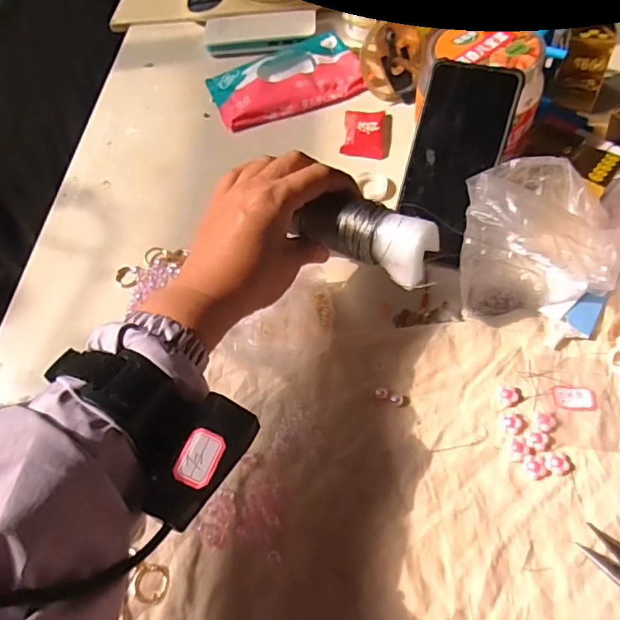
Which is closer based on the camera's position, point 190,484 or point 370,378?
point 190,484

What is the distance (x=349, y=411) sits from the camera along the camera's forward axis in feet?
1.28

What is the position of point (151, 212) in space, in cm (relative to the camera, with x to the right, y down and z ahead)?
(-16.0, -9.8, 53.0)

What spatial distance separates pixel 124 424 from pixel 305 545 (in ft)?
0.50

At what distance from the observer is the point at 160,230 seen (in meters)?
0.51

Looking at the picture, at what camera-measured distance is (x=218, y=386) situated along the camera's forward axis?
0.41 m

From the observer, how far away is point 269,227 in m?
0.34

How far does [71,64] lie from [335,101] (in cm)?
94.3

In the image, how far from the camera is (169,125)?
609mm

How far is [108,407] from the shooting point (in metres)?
0.26

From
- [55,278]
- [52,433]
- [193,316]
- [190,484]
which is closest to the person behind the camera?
[52,433]

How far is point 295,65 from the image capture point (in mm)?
617

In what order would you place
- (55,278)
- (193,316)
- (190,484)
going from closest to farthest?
(190,484), (193,316), (55,278)

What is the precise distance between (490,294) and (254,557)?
26.9 centimetres

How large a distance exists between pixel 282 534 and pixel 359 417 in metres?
0.10

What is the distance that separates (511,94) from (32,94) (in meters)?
1.07

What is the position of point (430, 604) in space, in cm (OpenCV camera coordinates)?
(7.3, 17.8, 31.8)

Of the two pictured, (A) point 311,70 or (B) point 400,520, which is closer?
(B) point 400,520

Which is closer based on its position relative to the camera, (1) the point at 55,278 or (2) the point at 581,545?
(2) the point at 581,545

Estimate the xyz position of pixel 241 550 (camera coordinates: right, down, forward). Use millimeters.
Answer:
(-45, 156, 341)

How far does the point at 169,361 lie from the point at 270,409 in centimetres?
13.5

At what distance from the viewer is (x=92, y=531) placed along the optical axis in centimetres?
23.9

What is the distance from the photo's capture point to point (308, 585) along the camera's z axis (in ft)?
1.08
